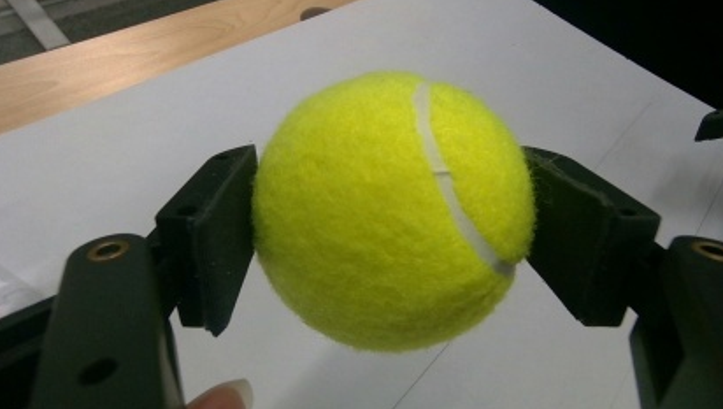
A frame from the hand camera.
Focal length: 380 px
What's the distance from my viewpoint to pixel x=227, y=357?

20.3 cm.

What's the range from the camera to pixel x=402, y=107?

6.3 cm.

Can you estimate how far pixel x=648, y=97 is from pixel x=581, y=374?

34.4 cm.

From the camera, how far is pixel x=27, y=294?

20.2 cm.

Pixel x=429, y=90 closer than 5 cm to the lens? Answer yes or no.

No.

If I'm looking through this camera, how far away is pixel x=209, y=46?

37.5 cm.

